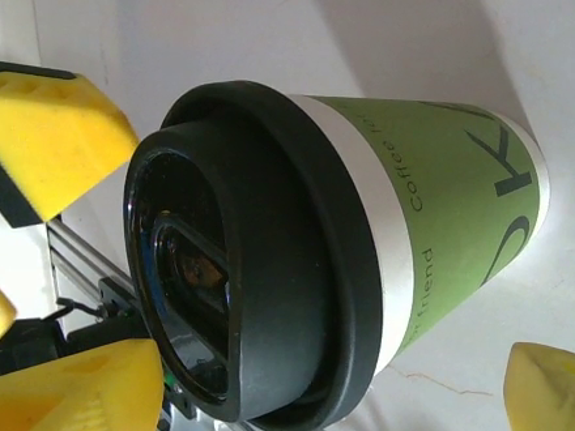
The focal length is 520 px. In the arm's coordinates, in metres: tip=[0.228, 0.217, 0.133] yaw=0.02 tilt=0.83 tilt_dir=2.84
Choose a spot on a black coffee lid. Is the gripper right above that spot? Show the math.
Black coffee lid: at (255, 267)
Where the gripper would land: (375, 343)
Gap right in the image ~ -0.016 m
Gap up in the image ~ 0.016 m
Image right, in the arm's axes = (cos(yaw), sin(yaw)) = (cos(0.02), sin(0.02)) = (1.000, 0.020)
Image up, in the arm's axes = (-sin(yaw), cos(yaw)) = (-0.020, 1.000)
Move = gap right * image right + gap up * image up = -0.016 * (1.000, 0.020) + 0.016 * (-0.020, 1.000) = (-0.016, 0.016) m
New position = tip + move = (0.228, 0.217) + (-0.016, 0.016) = (0.212, 0.233) m
Distance to move = sqrt((-0.016)**2 + 0.016**2) = 0.023 m
Lined up (within 0.02 m)? 0.023 >= 0.02, so no
